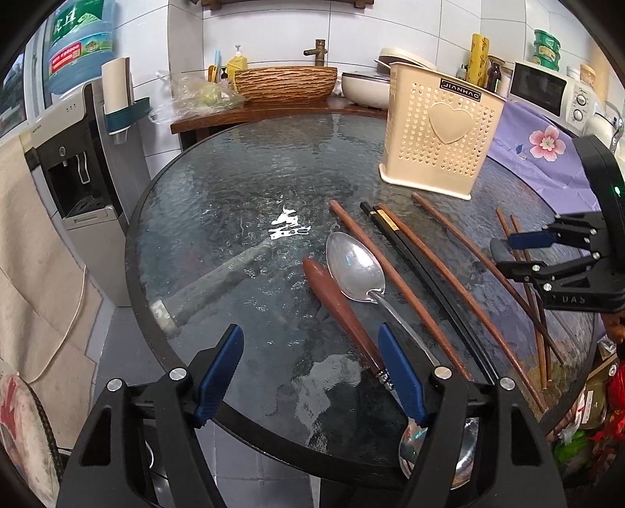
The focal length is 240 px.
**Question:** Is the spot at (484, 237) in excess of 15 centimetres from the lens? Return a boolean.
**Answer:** true

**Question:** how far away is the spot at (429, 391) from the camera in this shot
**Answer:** 6.4 centimetres

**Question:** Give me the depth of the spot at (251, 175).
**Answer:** 29.2 centimetres

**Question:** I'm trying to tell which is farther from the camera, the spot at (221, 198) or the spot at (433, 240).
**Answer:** the spot at (221, 198)

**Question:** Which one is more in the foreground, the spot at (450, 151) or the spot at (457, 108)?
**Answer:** the spot at (457, 108)

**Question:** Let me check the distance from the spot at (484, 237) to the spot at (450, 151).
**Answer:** 11.1 centimetres

